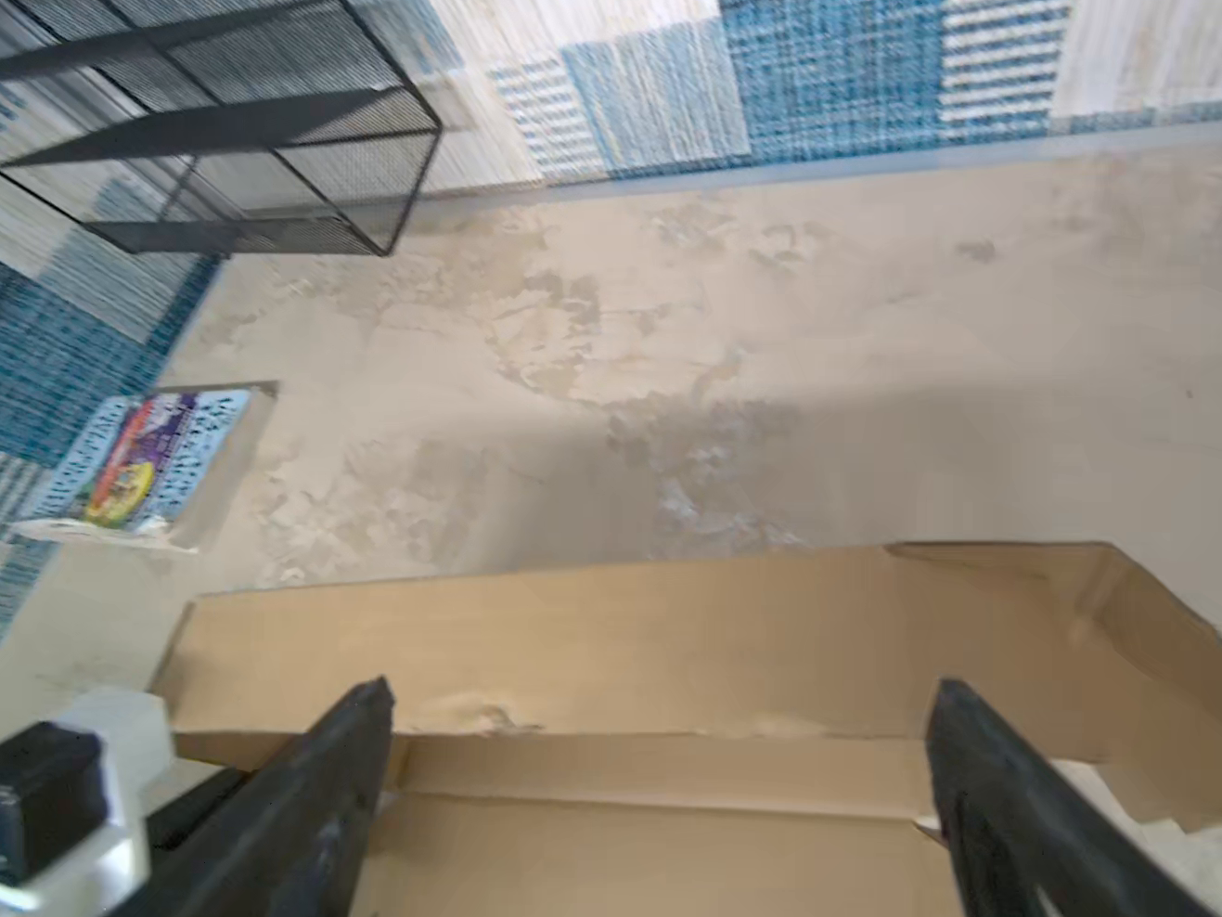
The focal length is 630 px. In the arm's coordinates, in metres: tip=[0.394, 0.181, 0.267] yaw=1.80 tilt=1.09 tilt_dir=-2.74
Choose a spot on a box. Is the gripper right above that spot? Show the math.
Box: pixel (662, 726)
Where the gripper would land: (823, 790)
Offset right in the image ≈ -0.024 m
Offset up in the image ≈ 0.010 m
Image right, in the arm's axes = (cos(yaw), sin(yaw)) = (cos(1.80), sin(1.80)) = (-0.227, 0.974)
Image up, in the arm's axes = (-sin(yaw), cos(yaw)) = (-0.974, -0.227)
Move = offset right × image right + offset up × image up = -0.024 × (-0.227, 0.974) + 0.010 × (-0.974, -0.227) = (-0.004, -0.026) m
Goal = tip + move = (0.394, 0.181) + (-0.004, -0.026) = (0.390, 0.155) m
Distance to move = √((-0.004)² + (-0.026)²) = 0.026 m
Lined up (within 0.02 m)? 0.026 ≥ 0.02, so no
